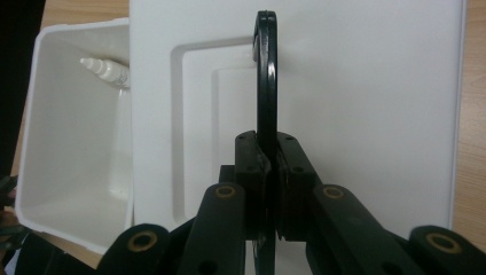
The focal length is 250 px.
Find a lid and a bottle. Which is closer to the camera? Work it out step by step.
Lid: at (371, 115), depth ≈ 15.5 cm
Bottle: at (106, 70), depth ≈ 35.3 cm
Comparison: 15.5 < 35.3
Answer: lid
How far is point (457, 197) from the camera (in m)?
0.250
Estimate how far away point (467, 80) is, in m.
0.252
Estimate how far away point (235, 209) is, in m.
0.064
